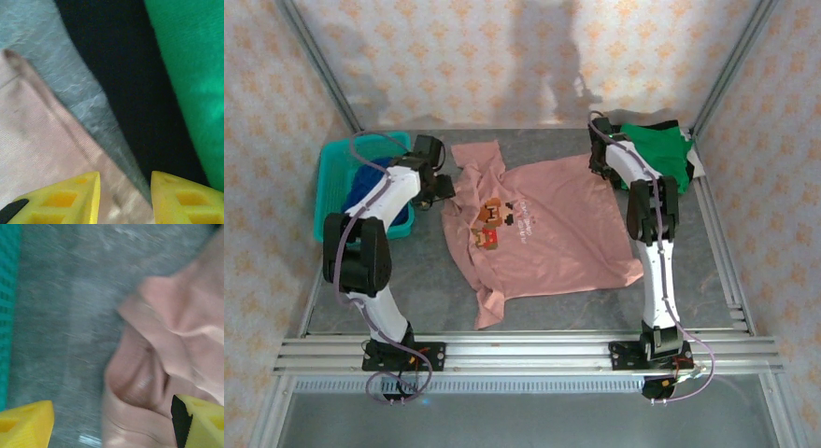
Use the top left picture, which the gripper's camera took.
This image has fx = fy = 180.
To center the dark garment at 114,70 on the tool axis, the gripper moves 0.2 inches left and 1.9 inches up.
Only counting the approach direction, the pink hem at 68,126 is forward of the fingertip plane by 0.8 inches.
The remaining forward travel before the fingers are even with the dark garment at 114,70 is 1.3 inches.
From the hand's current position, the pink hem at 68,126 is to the left.
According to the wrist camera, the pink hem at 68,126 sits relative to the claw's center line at 0.7 inches up.
